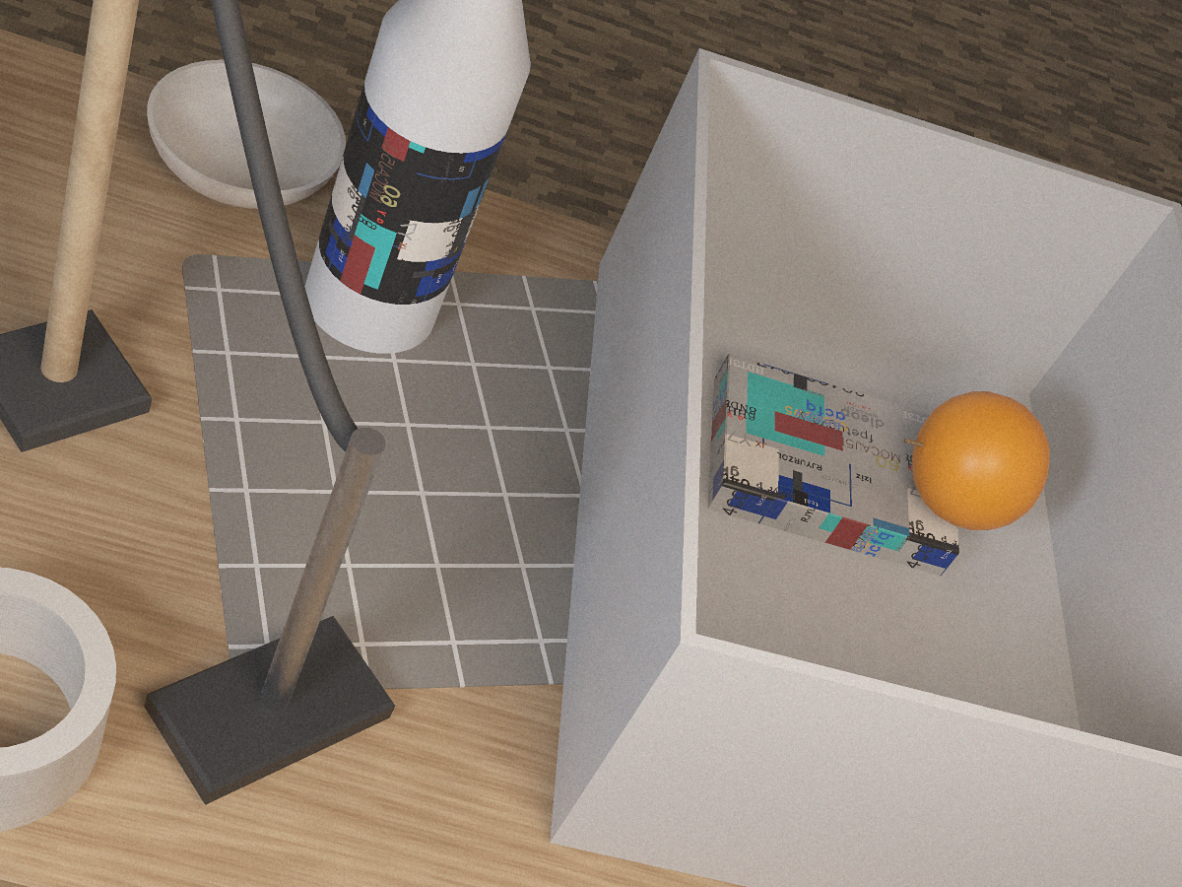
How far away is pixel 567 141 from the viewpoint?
2463mm

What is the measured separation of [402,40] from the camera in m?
0.833

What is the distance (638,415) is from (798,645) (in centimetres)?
16.3

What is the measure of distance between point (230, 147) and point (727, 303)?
315mm

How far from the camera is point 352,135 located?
891 millimetres

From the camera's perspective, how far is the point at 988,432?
93.8 centimetres

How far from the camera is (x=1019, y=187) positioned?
100.5 centimetres

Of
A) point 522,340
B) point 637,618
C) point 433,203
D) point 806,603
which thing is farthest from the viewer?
point 522,340

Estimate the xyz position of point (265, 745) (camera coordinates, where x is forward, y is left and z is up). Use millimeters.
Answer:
(774, 145, -134)

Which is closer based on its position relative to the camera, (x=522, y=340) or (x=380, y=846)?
(x=380, y=846)

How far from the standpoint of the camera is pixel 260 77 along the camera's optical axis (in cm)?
104.1

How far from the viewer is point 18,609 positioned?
0.754m

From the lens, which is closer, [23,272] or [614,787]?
[614,787]

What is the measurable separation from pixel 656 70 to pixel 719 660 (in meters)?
2.057

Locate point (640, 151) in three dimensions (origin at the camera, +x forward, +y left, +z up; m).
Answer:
(2.503, -0.071, 0.419)

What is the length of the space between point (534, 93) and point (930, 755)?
1.898 m

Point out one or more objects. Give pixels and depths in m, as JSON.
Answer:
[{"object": "box", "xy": [821, 465], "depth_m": 0.987}]

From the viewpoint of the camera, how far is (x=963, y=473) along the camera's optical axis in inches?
36.99
